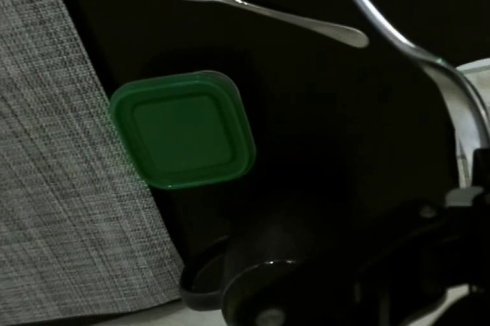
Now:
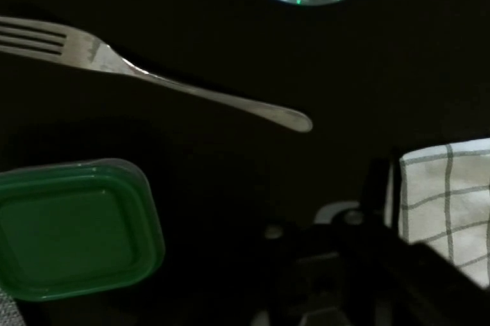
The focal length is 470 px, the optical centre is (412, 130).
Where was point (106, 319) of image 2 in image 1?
[220, 219]
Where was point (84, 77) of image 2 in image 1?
[187, 7]
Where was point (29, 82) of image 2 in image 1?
[149, 13]
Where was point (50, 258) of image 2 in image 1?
[172, 152]
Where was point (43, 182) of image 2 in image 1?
[162, 87]
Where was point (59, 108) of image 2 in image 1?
[171, 34]
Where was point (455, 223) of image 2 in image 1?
out of view
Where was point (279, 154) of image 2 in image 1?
[344, 71]
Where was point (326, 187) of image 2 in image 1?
[387, 102]
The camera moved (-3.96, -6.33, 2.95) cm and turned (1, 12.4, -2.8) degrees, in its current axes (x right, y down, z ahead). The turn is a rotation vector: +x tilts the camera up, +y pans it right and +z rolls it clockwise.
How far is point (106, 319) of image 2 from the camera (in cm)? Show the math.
Match in image 1: (220, 219)
Lens distortion: small
With the camera's turn undone = (220, 219) rotated by (-1, -12.4, 2.8) degrees = (81, 226)
Parallax in y = 226 − 319 = -93 px
Pixels from centre = 226 − 130 = 96 px
Depth = (focal length × move down − pixels from centre × move ahead) / parallax = (470 × (-6.33) − 96 × 2.95) / (-93) = (-2975.1 − 283.2) / (-93) = -3258.3 / (-93) = 35.0 cm
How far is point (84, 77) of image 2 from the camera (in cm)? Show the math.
Match in image 1: (187, 7)
Lens distortion: small
With the camera's turn undone = (187, 7) rotated by (-1, -12.4, 2.8) degrees = (54, -16)
Parallax in y = -16 − 77 = -93 px
Pixels from centre = -16 − 130 = -146 px
Depth = (focal length × move down − pixels from centre × move ahead) / parallax = (470 × (-6.33) − (-146) × 2.95) / (-93) = (-2975.1 − (-430.7)) / (-93) = -2544.4 / (-93) = 27.4 cm
